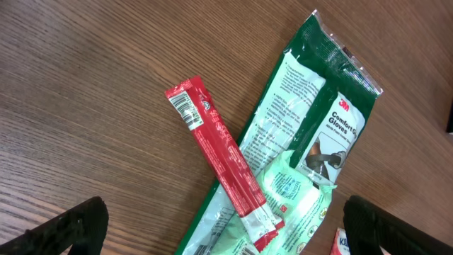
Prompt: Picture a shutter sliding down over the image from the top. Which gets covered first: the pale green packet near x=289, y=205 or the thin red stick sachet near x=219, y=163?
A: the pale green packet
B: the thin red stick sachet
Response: B

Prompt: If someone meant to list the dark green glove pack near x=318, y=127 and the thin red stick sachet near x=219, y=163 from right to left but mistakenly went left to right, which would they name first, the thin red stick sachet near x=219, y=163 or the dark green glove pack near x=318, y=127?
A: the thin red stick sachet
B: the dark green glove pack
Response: A

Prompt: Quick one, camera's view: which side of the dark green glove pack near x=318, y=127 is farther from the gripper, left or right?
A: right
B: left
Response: A

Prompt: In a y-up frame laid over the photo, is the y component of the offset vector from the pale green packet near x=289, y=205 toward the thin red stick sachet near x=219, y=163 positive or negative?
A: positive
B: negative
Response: A

